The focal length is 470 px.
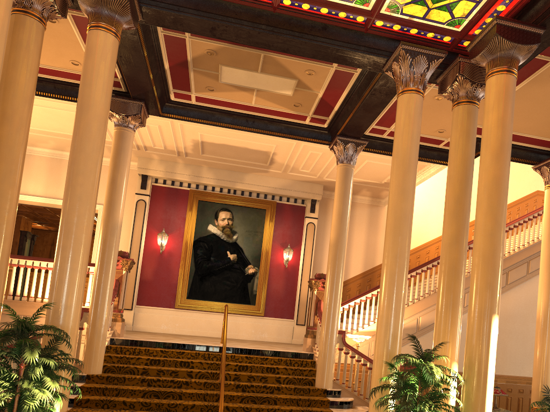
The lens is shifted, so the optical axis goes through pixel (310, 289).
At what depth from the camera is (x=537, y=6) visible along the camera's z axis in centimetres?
549

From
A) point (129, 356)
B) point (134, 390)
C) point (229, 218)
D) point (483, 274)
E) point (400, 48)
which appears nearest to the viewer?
point (483, 274)

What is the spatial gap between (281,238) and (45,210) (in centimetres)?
705

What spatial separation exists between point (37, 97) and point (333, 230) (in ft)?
22.3

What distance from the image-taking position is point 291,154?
11628 millimetres

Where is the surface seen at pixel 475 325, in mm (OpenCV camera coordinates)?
(1897, 427, 5407)

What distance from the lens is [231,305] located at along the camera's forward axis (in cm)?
1353

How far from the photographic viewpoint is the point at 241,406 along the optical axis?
8050 millimetres

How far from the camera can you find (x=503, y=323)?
37.5ft

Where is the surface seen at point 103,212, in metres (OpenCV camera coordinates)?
(-3.77, -1.38, 8.40)

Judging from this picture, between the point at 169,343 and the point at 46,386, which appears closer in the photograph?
the point at 46,386

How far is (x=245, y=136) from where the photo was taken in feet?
35.3

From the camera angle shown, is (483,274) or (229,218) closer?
(483,274)

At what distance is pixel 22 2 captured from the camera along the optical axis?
5259 millimetres

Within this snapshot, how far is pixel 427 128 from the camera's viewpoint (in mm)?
9244

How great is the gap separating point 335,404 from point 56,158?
1053cm

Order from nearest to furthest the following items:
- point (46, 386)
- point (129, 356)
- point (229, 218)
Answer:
point (46, 386) < point (129, 356) < point (229, 218)

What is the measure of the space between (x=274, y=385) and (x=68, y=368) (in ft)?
14.8

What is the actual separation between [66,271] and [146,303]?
8.12 metres

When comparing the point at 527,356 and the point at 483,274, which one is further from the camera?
the point at 527,356

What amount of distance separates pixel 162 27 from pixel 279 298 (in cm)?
861

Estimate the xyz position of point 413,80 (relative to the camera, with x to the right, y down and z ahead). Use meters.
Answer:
(1.32, -2.78, 6.22)

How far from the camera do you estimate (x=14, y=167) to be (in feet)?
17.1
